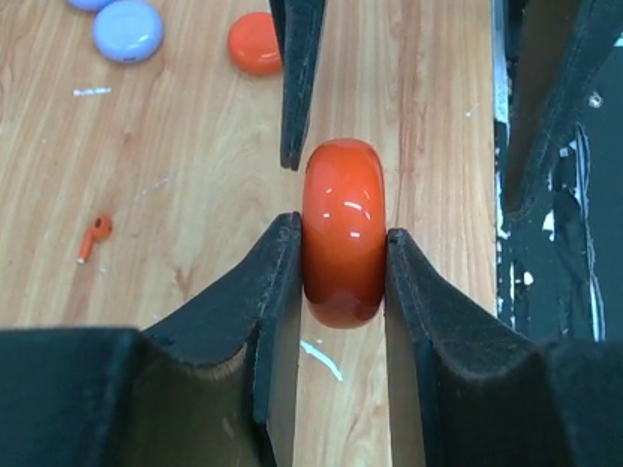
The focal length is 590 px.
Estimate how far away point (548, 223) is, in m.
0.40
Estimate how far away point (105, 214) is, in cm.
38.7
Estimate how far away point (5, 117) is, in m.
0.41
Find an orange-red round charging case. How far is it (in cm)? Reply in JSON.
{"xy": [345, 189], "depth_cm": 13.5}
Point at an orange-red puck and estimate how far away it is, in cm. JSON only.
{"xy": [255, 42], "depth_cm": 42.3}
